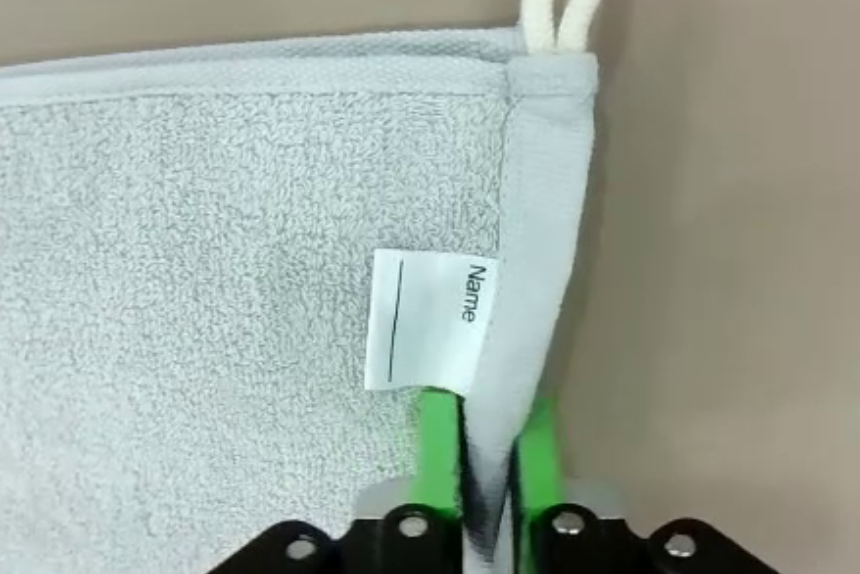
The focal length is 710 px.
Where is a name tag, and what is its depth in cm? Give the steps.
Pixel: (430, 320)
Endpoints: (425, 389), (436, 254)
Apparent size = sqrt((436 - 425)^2 + (389 - 254)^2) = 135 px
Actual size ≈ 3.0 cm
Depth = focal length * actual size / apparent size = 710 * 3.0 / 135 = 15.8 cm
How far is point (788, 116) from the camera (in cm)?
14.1
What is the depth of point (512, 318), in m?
0.14
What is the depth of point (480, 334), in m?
0.15
